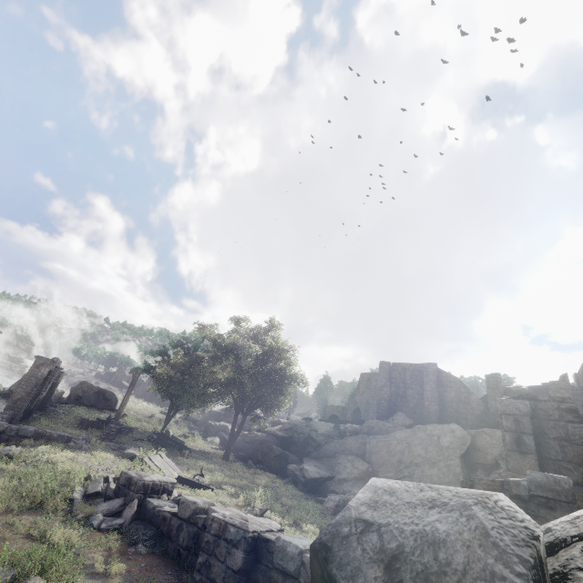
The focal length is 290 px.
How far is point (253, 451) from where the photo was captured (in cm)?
2969

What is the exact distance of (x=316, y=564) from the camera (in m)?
1.07

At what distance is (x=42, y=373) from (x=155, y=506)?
1656 centimetres

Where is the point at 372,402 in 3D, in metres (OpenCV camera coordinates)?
(13.11, 18.00, 47.41)

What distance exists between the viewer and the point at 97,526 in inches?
302

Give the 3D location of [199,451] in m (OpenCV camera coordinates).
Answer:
(-8.35, 14.59, 26.59)

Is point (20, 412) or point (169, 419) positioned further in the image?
point (169, 419)

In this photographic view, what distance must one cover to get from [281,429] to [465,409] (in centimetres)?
1966

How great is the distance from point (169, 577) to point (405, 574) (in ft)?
27.4

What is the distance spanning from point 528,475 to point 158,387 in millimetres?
34282

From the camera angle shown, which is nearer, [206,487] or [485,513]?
[485,513]

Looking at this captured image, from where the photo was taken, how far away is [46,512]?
24.5ft

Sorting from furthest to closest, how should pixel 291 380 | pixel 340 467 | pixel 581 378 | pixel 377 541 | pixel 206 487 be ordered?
pixel 581 378
pixel 291 380
pixel 340 467
pixel 206 487
pixel 377 541

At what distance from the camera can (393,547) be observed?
1.05 m

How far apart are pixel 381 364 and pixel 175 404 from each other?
22.9m

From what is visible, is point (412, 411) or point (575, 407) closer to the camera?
point (575, 407)

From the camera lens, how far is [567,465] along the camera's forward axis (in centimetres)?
713

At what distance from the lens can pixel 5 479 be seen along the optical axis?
8750mm

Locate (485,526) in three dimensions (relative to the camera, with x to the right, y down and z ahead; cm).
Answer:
(71, 87, 108)

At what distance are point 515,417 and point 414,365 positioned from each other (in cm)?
2512

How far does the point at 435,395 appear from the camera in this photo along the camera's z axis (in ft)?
94.7

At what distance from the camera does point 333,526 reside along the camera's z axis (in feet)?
3.92

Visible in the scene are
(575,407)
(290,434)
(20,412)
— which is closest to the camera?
(575,407)
